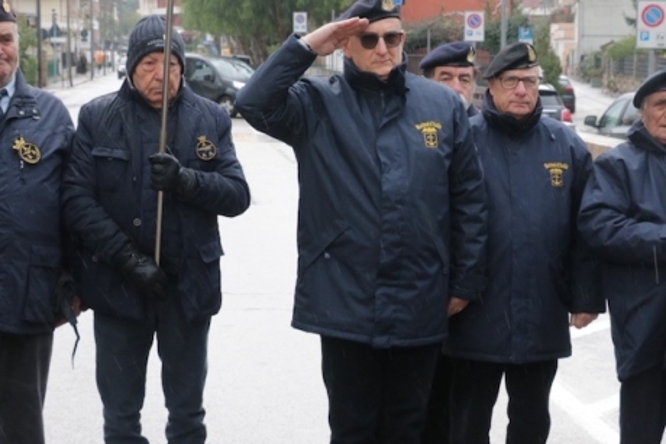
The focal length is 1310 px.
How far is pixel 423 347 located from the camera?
4.99m

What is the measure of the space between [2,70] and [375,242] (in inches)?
60.0

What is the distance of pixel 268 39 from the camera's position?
201ft

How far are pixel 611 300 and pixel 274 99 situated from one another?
1.57 meters

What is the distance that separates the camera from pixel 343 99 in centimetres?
500

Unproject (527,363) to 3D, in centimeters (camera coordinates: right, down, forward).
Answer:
(79, 57, 528)

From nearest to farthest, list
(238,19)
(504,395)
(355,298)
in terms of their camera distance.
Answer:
(355,298)
(504,395)
(238,19)

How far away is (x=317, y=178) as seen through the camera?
16.2 ft

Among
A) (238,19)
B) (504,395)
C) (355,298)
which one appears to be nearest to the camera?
(355,298)

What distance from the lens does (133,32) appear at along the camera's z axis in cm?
524

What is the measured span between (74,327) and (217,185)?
32.1 inches

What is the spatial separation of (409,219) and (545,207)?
71 centimetres

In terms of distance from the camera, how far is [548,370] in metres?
5.35

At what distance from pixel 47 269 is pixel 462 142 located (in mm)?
1630

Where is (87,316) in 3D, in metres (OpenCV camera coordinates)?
(-1.95, 0.75, 10.58)

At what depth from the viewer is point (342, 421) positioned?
16.4 ft

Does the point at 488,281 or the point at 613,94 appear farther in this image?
the point at 613,94

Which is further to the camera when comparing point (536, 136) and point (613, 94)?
point (613, 94)

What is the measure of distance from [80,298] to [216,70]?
35.4m

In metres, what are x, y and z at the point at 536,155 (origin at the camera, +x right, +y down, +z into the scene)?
(0.83, -0.27, 5.33)

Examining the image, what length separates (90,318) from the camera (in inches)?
413

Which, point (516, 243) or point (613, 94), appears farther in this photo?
point (613, 94)

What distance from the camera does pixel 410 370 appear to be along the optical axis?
4990 mm
